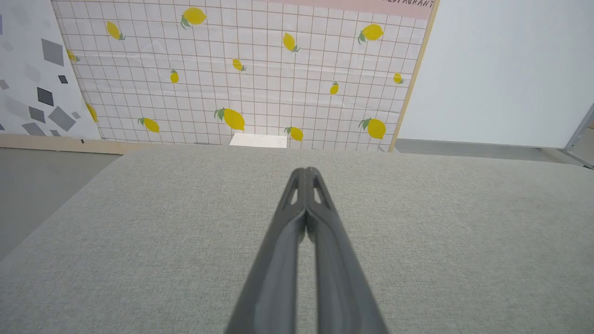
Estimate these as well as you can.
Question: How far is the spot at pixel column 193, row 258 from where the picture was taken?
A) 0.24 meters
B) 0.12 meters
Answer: A) 0.24 meters

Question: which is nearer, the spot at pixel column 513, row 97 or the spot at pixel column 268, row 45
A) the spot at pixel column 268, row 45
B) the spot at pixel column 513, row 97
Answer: A) the spot at pixel column 268, row 45

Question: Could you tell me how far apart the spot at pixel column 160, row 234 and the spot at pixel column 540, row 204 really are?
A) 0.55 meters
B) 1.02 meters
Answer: A) 0.55 meters

